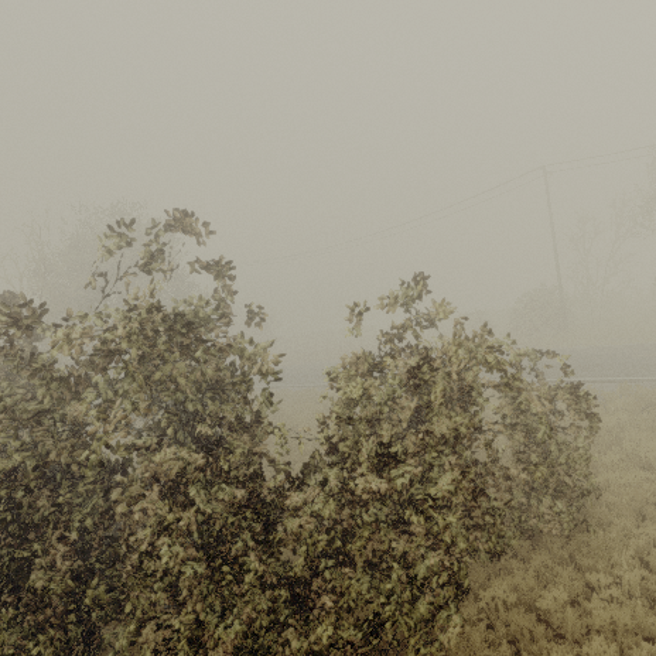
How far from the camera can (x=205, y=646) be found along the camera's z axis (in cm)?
606

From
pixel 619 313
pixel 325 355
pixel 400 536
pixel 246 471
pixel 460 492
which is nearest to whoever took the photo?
pixel 460 492

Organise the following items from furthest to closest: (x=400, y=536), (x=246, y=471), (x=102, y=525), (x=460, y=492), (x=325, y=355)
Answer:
(x=325, y=355) → (x=102, y=525) → (x=246, y=471) → (x=400, y=536) → (x=460, y=492)

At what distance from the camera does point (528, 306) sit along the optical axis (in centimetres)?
3162

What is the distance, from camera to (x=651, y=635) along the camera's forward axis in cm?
642

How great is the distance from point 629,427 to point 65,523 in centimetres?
1413

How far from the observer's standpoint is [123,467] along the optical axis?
341 inches

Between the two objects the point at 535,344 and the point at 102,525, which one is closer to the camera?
the point at 102,525

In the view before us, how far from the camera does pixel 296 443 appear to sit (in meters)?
18.6

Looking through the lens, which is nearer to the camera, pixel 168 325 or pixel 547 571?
pixel 168 325

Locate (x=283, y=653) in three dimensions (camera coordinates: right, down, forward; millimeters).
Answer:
(-551, 4306, 6086)

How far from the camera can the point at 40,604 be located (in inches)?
266

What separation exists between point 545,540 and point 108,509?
820cm

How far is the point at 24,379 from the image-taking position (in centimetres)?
1071

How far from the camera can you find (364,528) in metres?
6.26

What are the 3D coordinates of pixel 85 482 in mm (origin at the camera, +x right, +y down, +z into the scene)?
(-4061, 2642, 8231)

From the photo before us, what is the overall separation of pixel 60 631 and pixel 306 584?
12.3 ft

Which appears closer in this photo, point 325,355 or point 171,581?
point 171,581

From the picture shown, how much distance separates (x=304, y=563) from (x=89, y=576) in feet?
14.0

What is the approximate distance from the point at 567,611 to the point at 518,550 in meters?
2.13

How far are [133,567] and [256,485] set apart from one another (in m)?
2.04

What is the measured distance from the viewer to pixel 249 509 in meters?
6.70
